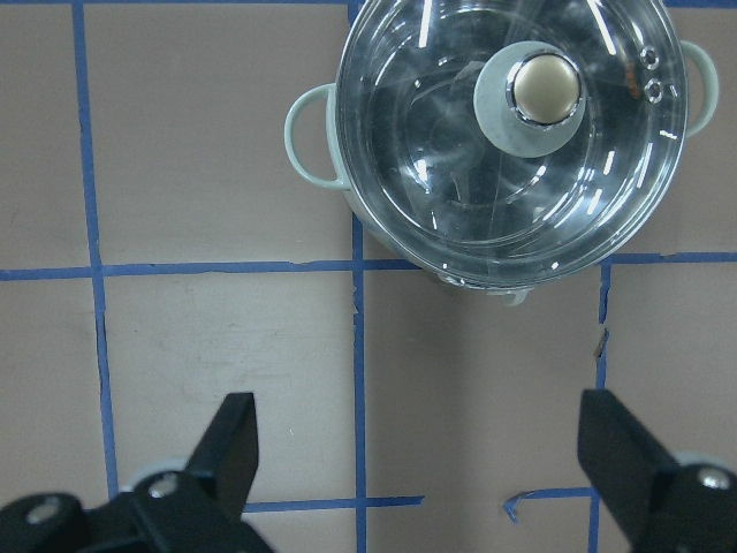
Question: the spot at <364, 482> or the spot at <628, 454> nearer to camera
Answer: the spot at <628, 454>

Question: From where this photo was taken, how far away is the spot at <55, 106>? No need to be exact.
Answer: 0.48 metres

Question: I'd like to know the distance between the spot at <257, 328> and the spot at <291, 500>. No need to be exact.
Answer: 0.18 metres

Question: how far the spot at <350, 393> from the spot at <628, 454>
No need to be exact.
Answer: 0.42 metres

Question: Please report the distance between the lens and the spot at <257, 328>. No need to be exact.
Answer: 0.51 metres

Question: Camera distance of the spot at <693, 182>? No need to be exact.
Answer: 0.52 metres

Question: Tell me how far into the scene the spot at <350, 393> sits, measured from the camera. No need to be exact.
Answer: 0.52 metres

